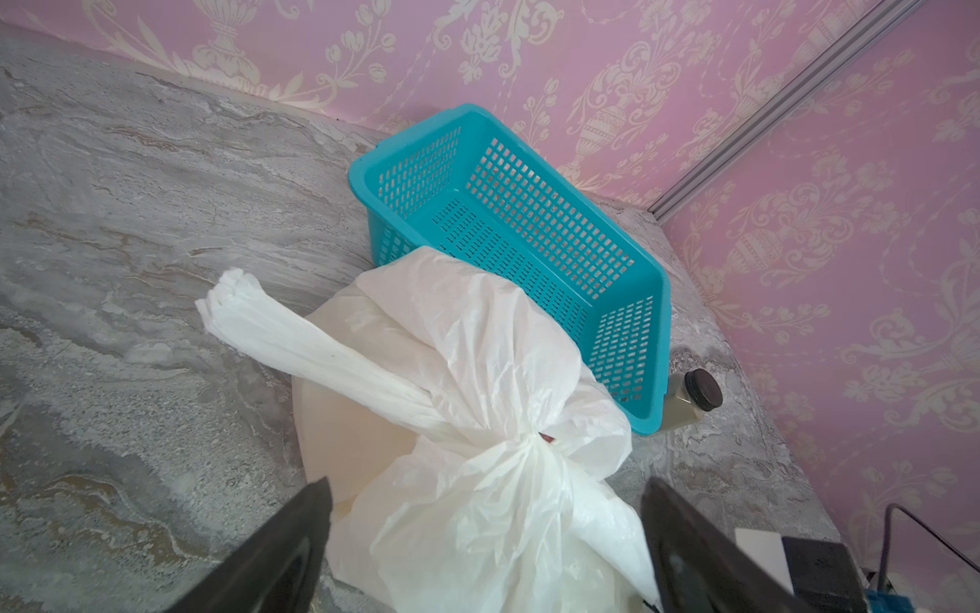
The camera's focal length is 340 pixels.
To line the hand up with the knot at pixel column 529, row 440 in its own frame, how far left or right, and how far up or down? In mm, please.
23 mm to the right, 45 mm down

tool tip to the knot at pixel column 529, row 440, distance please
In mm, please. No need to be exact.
Around 79 mm

